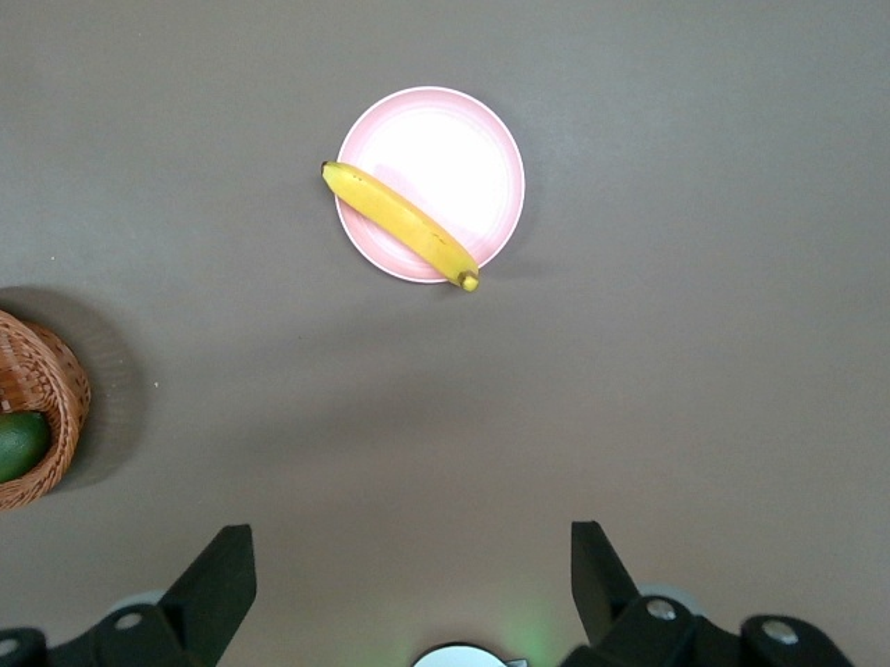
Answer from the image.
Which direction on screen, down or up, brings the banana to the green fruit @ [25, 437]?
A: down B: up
A
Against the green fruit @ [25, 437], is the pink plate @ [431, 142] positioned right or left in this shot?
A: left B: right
B
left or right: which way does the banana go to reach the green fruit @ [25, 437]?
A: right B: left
B
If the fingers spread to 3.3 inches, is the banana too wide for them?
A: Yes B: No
B
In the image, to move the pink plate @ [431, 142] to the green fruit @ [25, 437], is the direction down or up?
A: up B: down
B
